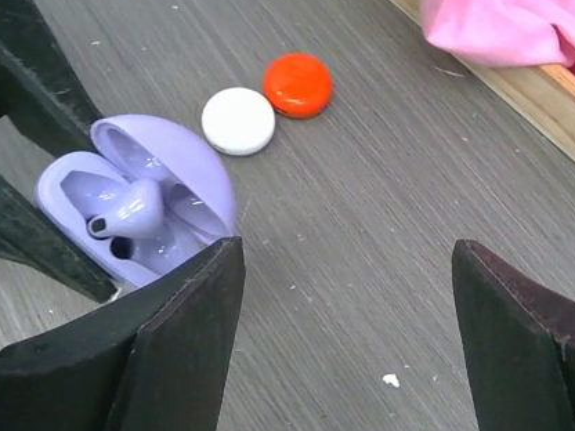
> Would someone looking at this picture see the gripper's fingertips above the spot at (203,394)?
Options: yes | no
yes
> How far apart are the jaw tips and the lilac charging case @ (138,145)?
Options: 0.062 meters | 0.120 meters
0.062 meters
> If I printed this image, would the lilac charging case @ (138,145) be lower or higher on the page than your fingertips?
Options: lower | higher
higher
